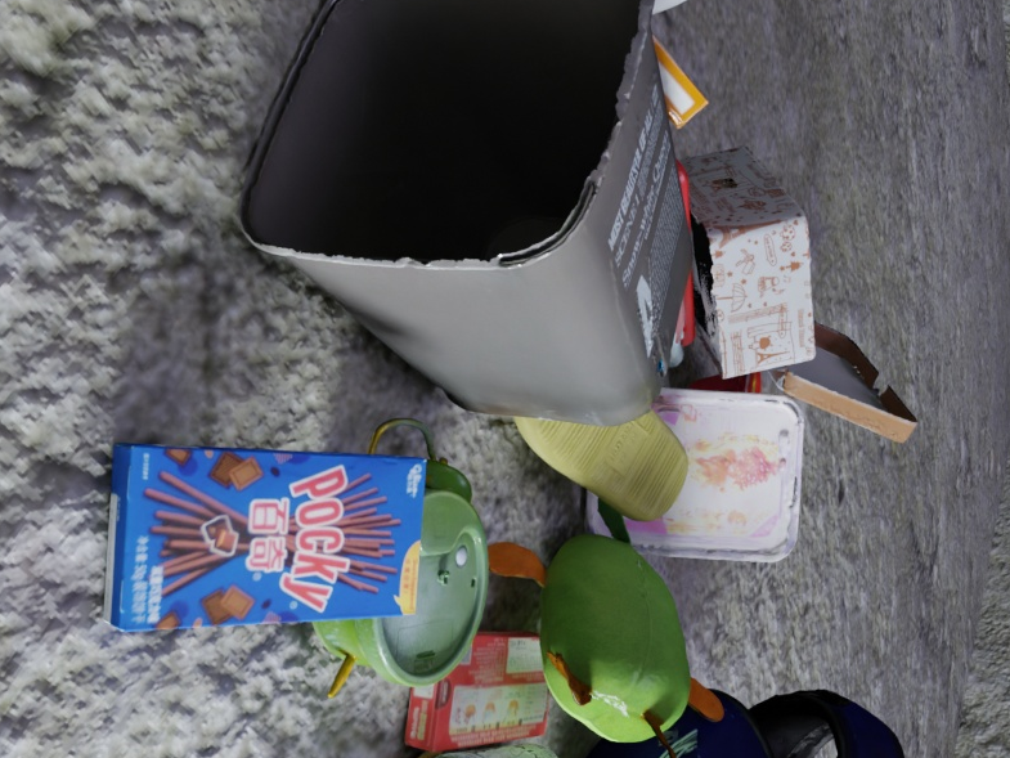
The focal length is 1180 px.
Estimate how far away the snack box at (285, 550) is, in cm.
58.5
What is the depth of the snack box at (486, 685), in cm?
82.6
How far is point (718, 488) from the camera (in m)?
0.953
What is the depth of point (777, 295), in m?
0.913
